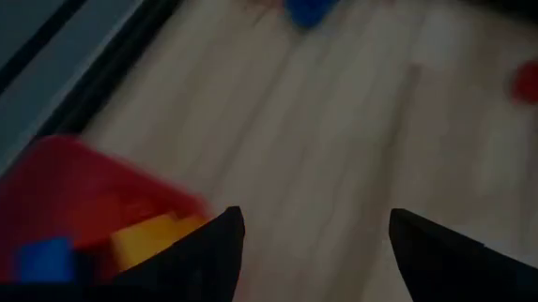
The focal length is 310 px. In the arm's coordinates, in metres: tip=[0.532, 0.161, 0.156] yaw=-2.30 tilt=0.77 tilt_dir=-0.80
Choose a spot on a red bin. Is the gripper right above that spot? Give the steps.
Red bin: pixel (76, 202)
Going straight down, the gripper lands at: (295, 268)
Error right in the image ≈ -0.164 m
Error up in the image ≈ 0.043 m
Image right, in the arm's axes = (cos(yaw), sin(yaw)) = (cos(-2.30), sin(-2.30)) = (-0.666, -0.746)
Image up, in the arm's axes = (-sin(yaw), cos(yaw)) = (0.746, -0.666)
Move = error right * image right + error up * image up = -0.164 * (-0.666, -0.746) + 0.043 * (0.746, -0.666) = (0.141, 0.094) m
Target = tip + move = (0.532, 0.161) + (0.141, 0.094) = (0.673, 0.255) m
Length of the move = sqrt(0.141^2 + 0.094^2) = 0.169 m
Lined up (within 0.02 m)? 0.169 >= 0.02, so no
